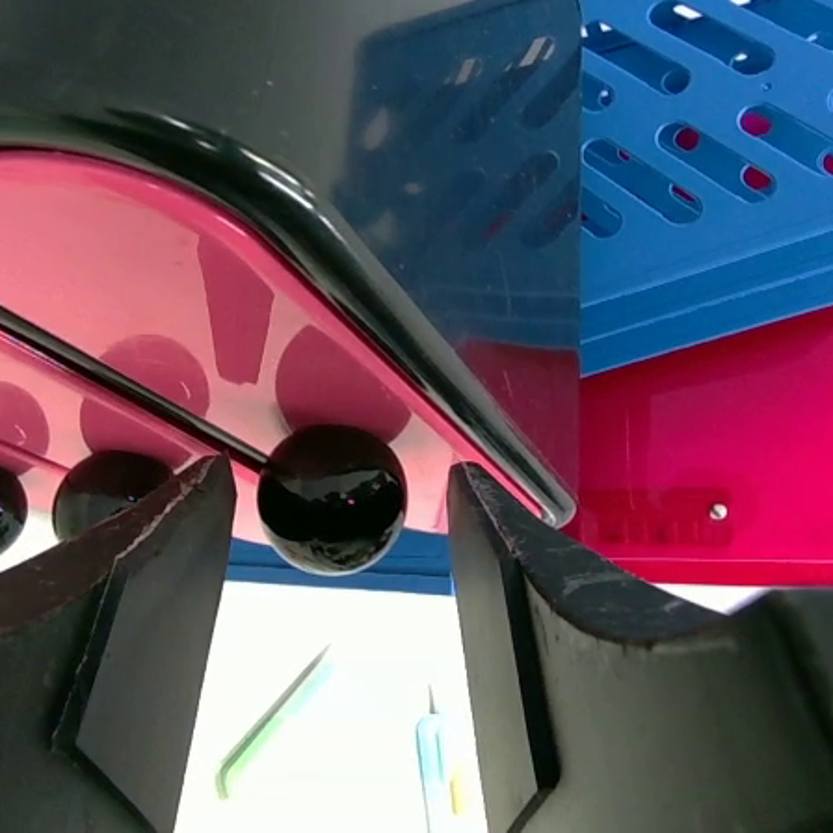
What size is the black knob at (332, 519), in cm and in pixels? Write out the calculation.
True size ≈ 3.0 cm
Edges: (332, 426), (332, 575)
Size in pixels = 575 - 426 = 149 px
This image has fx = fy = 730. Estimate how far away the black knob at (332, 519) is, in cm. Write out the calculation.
Distance from the camera = focal length × true size / size in pixels = 730 × 3.0 / 149 = 14.7 cm
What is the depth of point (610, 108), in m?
0.29
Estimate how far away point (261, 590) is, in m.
0.37
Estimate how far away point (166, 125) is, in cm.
7.8
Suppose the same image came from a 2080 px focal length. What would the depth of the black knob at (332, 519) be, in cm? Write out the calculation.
Distance from the camera = focal length × true size / size in pixels = 2080 × 3.0 / 149 = 41.9 cm
